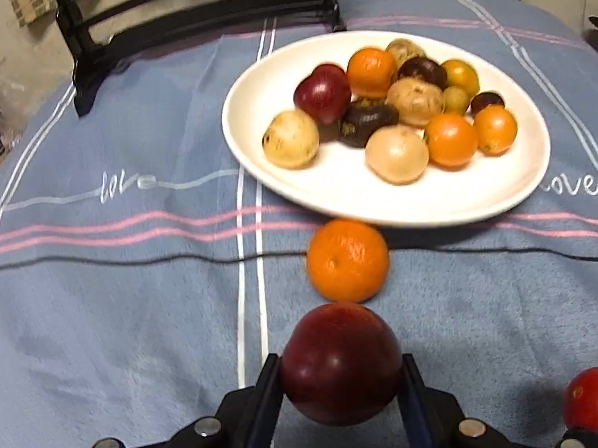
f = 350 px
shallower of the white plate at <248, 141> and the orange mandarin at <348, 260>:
orange mandarin
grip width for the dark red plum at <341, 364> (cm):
3.8
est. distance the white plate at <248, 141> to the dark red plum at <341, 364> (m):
0.188
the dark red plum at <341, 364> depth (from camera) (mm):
98
